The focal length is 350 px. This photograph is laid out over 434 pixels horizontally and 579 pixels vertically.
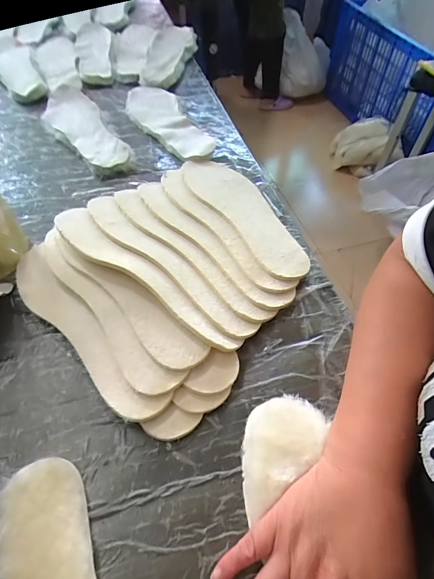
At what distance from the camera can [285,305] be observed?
394 mm

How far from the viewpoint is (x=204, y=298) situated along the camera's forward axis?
383 mm

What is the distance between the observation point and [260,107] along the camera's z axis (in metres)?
2.02

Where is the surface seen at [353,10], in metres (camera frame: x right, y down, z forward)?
(0.706, -1.444, 1.787)

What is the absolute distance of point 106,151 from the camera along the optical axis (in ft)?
1.84

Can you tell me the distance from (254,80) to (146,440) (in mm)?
2148

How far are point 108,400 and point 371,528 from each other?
0.752 ft

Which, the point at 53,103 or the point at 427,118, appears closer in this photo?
the point at 53,103

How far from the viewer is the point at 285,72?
198.6 centimetres

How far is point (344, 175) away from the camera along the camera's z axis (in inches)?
74.64

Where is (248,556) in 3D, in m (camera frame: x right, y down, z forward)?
(0.023, 0.194, 0.251)

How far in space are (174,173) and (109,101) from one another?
0.28 metres

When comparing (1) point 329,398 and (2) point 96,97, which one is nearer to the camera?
(1) point 329,398

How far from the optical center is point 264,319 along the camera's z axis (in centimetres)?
38.1

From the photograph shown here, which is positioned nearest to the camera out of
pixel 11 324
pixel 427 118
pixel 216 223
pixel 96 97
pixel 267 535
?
pixel 267 535

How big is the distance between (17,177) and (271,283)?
0.44 metres

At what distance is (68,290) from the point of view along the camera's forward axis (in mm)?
386

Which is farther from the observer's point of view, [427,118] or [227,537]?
[427,118]

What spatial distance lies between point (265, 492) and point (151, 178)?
18.21 inches

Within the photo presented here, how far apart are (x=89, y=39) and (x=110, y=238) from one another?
0.67 m

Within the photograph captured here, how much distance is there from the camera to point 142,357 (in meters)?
0.34

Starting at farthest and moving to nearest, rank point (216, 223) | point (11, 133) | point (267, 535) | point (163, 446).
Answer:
point (11, 133), point (216, 223), point (163, 446), point (267, 535)

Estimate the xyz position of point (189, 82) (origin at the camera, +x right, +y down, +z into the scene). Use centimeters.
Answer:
(-5.7, -43.5, 72.5)
